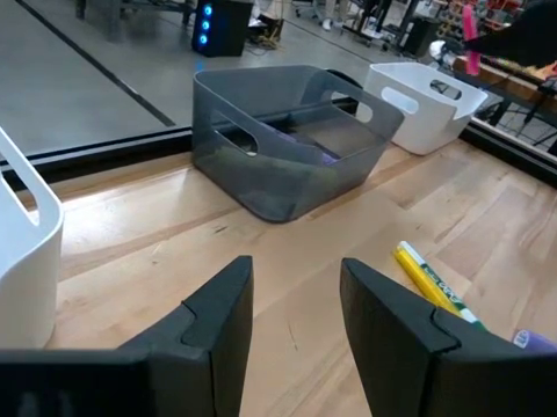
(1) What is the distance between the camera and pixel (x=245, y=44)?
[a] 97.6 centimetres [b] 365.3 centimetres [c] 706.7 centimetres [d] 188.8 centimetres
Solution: [b]
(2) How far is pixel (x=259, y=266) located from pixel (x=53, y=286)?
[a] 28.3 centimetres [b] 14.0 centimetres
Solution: [b]
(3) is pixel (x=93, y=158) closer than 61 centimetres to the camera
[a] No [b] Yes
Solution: [b]
